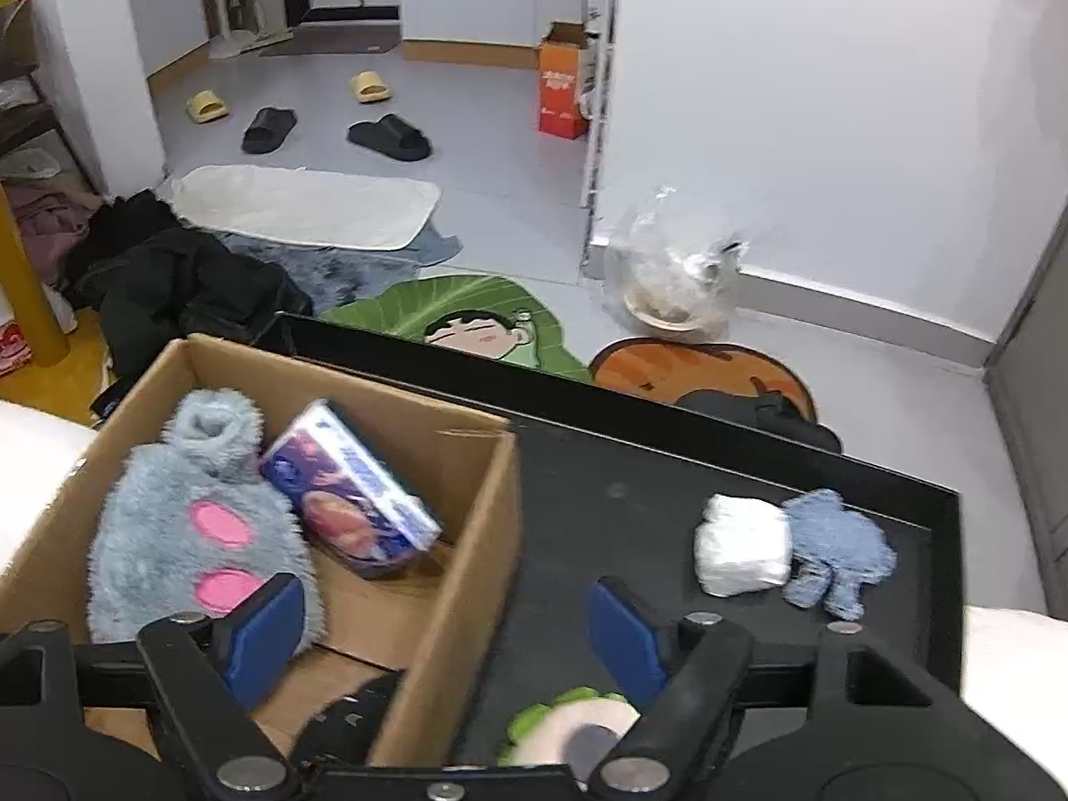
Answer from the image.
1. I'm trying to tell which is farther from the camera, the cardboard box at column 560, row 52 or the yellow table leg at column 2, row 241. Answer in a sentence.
Depth comparison of the cardboard box at column 560, row 52 and the yellow table leg at column 2, row 241: the farther is the cardboard box.
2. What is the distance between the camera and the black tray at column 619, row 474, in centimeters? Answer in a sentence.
In camera coordinates, the black tray at column 619, row 474 has a depth of 33.5cm.
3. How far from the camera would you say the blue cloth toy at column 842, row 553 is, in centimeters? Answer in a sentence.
The z-distance from the camera to the blue cloth toy at column 842, row 553 is 27.6cm.
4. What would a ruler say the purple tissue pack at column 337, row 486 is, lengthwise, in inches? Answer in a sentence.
The estimated length of the purple tissue pack at column 337, row 486 is 2.9in.
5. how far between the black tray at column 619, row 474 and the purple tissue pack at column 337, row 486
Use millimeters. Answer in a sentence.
A straight line from the black tray at column 619, row 474 to the purple tissue pack at column 337, row 486 would be 156mm long.
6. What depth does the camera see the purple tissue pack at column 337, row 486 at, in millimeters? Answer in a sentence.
Looking through the camera, the purple tissue pack at column 337, row 486 is about 255mm away.
